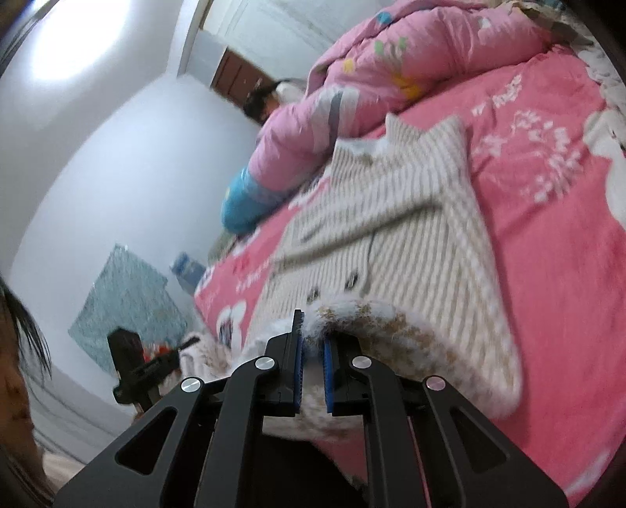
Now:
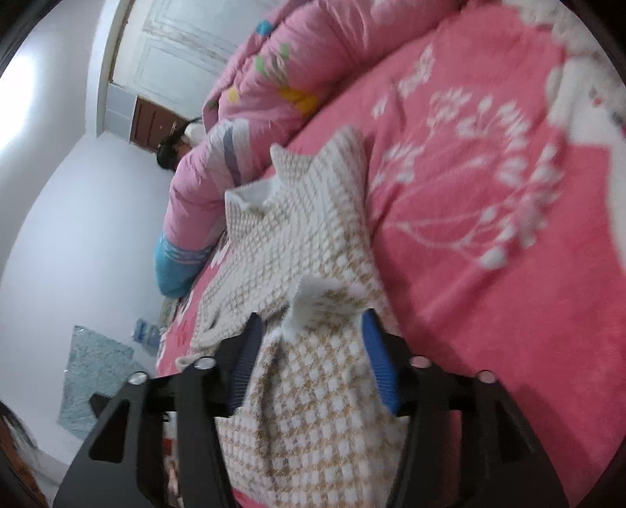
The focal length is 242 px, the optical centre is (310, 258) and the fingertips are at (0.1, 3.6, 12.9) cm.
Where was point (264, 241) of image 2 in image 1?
[374, 178]
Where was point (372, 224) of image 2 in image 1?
[472, 173]
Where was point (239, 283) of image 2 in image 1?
[349, 203]
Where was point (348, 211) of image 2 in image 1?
[459, 161]
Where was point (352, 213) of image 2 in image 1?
[462, 163]
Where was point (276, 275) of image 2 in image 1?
[391, 197]
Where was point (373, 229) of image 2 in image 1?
[473, 175]
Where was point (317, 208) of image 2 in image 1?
[434, 158]
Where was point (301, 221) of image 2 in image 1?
[416, 166]
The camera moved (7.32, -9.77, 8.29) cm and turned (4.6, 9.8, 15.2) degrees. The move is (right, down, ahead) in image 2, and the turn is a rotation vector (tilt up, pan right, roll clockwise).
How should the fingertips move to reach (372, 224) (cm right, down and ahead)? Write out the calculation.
Same point in image 1: (472, 173)
Lens distortion: too large to triangulate
Depth ≈ 18.4 cm
Right of the camera ≈ 4.9 cm
Down from the camera ≈ -2.6 cm
From the fingertips = (right, down, depth) − fingertips = (4.9, -2.6, 18.4) − (0.1, 3.6, 12.9) = (4.8, -6.2, 5.5) cm
Would the fingertips close on that exact spot? no
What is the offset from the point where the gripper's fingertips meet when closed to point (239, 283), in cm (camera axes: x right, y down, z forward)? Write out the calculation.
Same point in image 1: (349, 203)
Lens distortion: small
Without the rotation = (349, 203) rotated by (-4.6, -9.8, -15.2) degrees = (295, 221)
Parallax in y = 221 − 283 = -62 px
Pixels from centre = 221 − 258 = -37 px
Depth = (focal length × move down − pixels from centre × move ahead) / parallax = (242 × (-9.77) − (-37) × 8.29) / (-62) = (-2364.34 − (-306.73)) / (-62) = -2057.61 / (-62) = 33.2 cm
Right of the camera ≈ -10.0 cm
Down from the camera ≈ 3.5 cm
From the fingertips = (right, down, depth) − fingertips = (-10.0, 3.5, 33.2) − (0.1, 3.6, 12.9) = (-10.1, -0.1, 20.3) cm
Would the fingertips close on that exact spot? no
